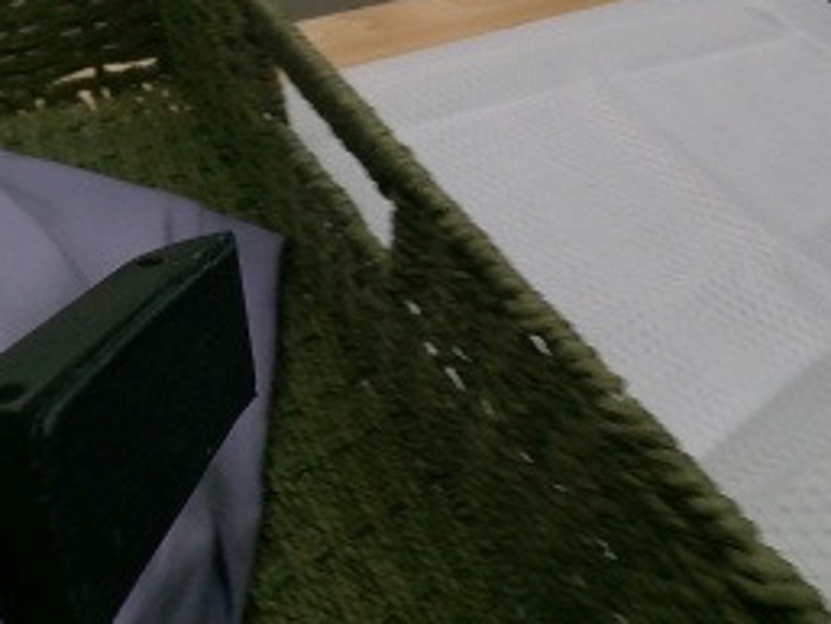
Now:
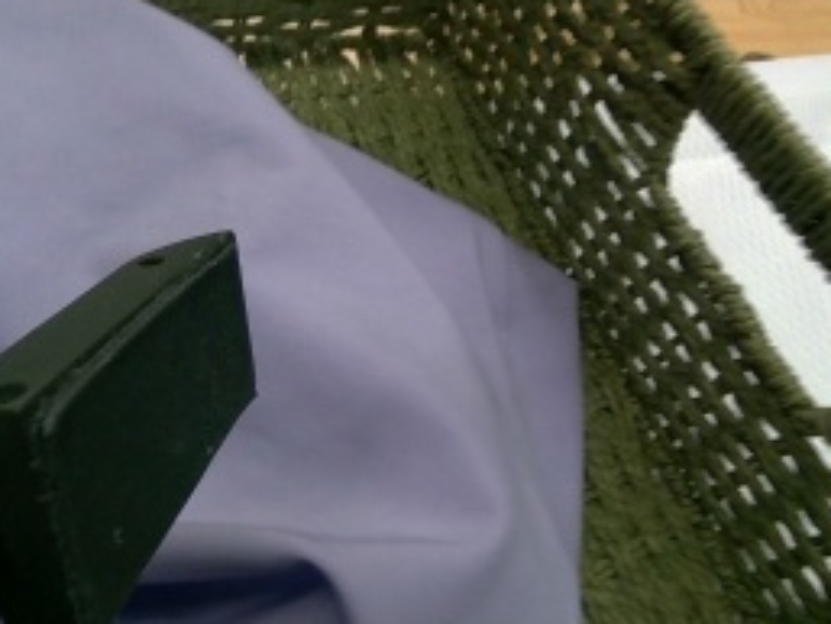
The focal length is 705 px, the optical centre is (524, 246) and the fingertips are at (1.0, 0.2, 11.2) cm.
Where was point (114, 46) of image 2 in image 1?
out of view
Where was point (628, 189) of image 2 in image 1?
[270, 136]
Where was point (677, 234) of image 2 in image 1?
[293, 158]
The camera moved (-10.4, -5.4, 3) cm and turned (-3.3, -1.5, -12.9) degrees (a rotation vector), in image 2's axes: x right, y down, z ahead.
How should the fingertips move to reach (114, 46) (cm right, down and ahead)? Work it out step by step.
Match in image 1: out of view, so can't triangulate
Estimated depth ≈ 18.6 cm
Right of the camera = (x - centre x) * depth / focal length = (114 - 524) * 18.6 / 705 = -10.8 cm
Down from the camera = (y - centre y) * depth / focal length = (46 - 246) * 18.6 / 705 = -5.3 cm
From the fingertips = (right, down, depth) - fingertips = (-10.8, -5.3, 18.6) - (1.0, 0.2, 11.2) = (-11.8, -5.5, 7.4) cm
Would closing now pinch that exact spot? no
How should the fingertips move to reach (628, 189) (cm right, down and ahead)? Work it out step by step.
Match in image 1: (270, 136)
Lens distortion: small
Without the rotation = (270, 136) rotated by (3.3, 1.5, 12.9) degrees = (323, 43)
Disparity in x = 323 - 628 = -305 px
Pixels from centre = 323 - 524 = -201 px
Depth = (focal length * move right - pixels from centre * move ahead) / disparity = (705 * (-10.4) - (-201) * 3) / (-305) = (-7332 - (-603)) / (-305) = -6729 / (-305) = 22.1 cm
Right of the camera = (x - centre x) * depth / focal length = (628 - 524) * 22.1 / 705 = 3.3 cm
Down from the camera = (y - centre y) * depth / focal length = (189 - 246) * 22.1 / 705 = -1.8 cm
From the fingertips = (right, down, depth) - fingertips = (3.3, -1.8, 22.1) - (1.0, 0.2, 11.2) = (2.3, -2.0, 10.9) cm
Would closing now pinch that exact spot? no
